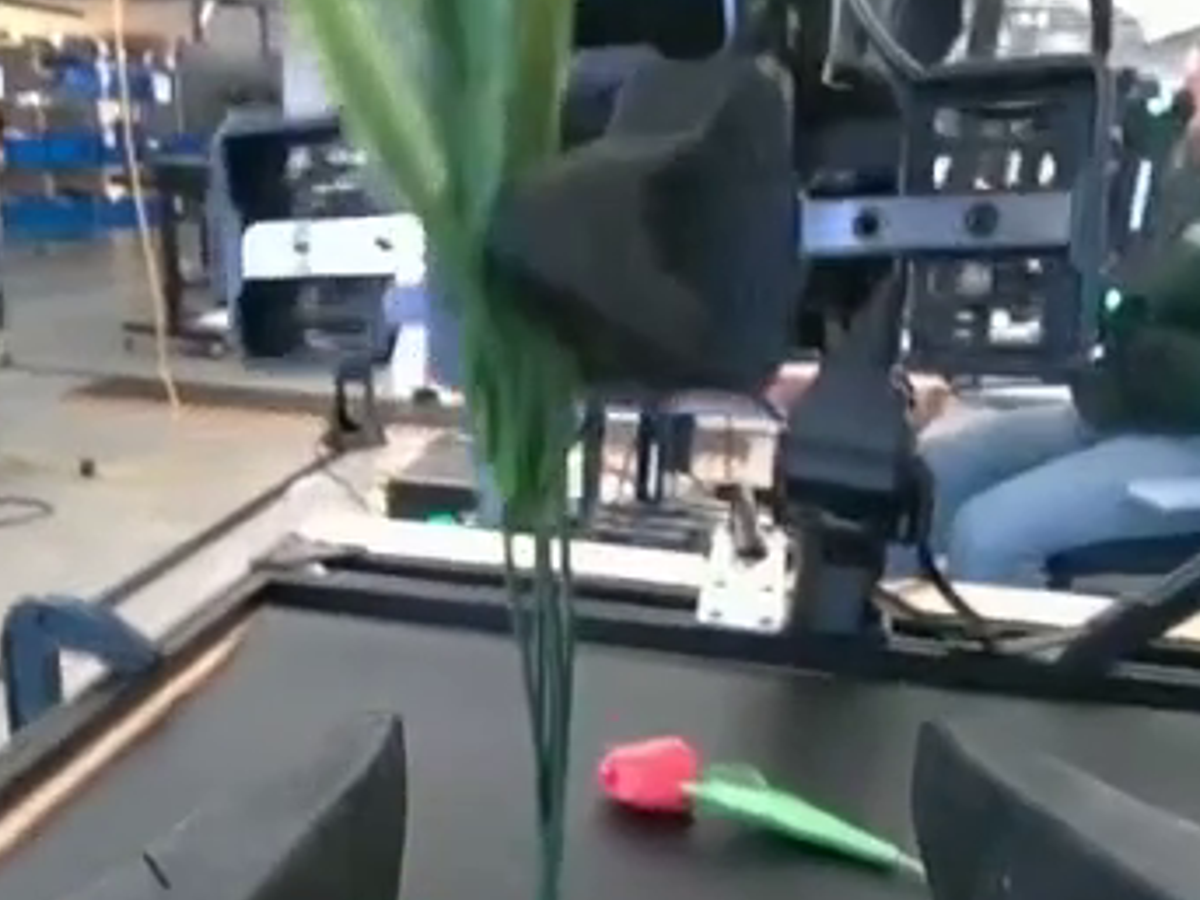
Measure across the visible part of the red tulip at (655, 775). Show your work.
Physical span ≈ 4.5 cm
Edge pixels: (600, 775), (697, 775)
Apparent span = 697 - 600 = 97 px
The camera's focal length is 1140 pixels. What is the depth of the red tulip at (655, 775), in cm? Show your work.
Depth = focal length × physical span / apparent span = 1140 × 4.5 / 97 = 52.9 cm
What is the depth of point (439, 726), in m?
0.592
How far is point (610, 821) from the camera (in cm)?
51.7
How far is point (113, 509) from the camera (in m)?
3.581
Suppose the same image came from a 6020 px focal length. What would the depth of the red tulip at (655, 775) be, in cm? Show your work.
Depth = focal length × physical span / apparent span = 6020 × 4.5 / 97 = 279.3 cm
